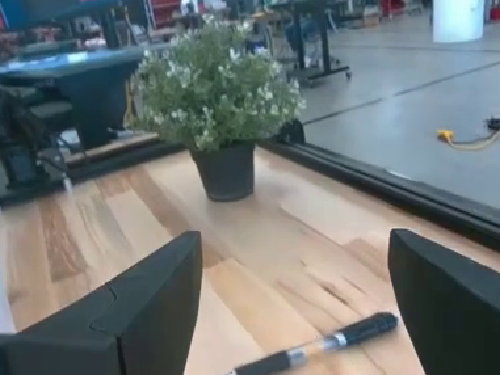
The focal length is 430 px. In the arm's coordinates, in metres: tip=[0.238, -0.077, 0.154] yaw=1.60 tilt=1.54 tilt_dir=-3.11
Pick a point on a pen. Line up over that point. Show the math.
Pen: pixel (312, 352)
Going straight down, the gripper lands: below the picture
Error right in the picture ≈ 0.013 m
Error up in the picture ≈ 0.135 m
Picture right, in the arm's axes = (cos(yaw), sin(yaw)) = (cos(1.60), sin(1.60)) = (-0.029, 1.000)
Picture up, in the arm's axes = (-sin(yaw), cos(yaw)) = (-1.000, -0.029)
Move = error right × picture right + error up × picture up = 0.013 × (-0.029, 1.000) + 0.135 × (-1.000, -0.029) = (-0.135, 0.009) m
Target = tip + move = (0.238, -0.077) + (-0.135, 0.009) = (0.103, -0.068) m
Distance to move = √((-0.135)² + 0.009²) = 0.135 m
Lined up to begin with (within 0.02 m)? 0.135 ≥ 0.02, so no
